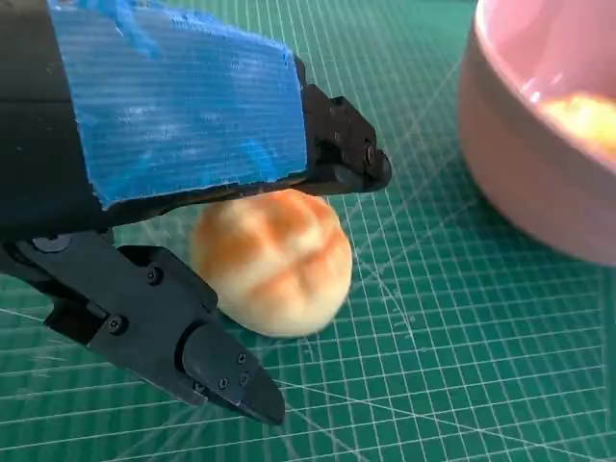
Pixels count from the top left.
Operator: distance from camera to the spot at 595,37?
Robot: 0.260 metres
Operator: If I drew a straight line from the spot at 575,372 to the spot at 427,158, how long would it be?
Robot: 0.152 metres
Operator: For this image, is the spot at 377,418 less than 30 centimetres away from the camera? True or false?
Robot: true
